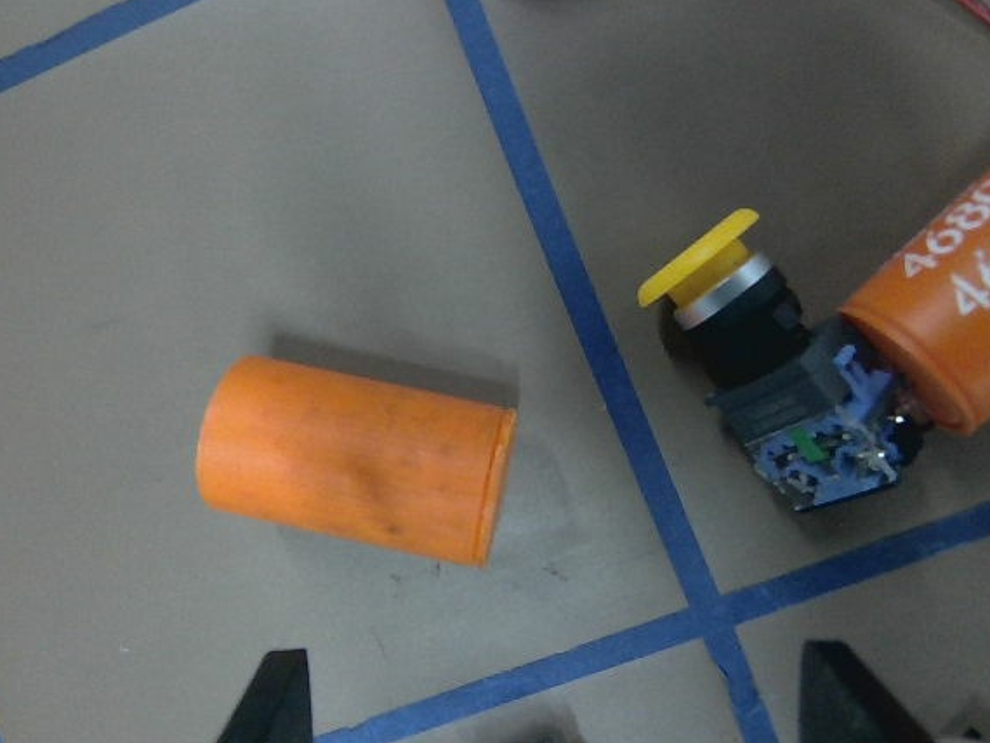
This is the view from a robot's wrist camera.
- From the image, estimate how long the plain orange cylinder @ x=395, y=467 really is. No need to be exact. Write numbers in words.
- three inches
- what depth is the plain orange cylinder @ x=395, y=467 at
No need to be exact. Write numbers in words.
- eight inches
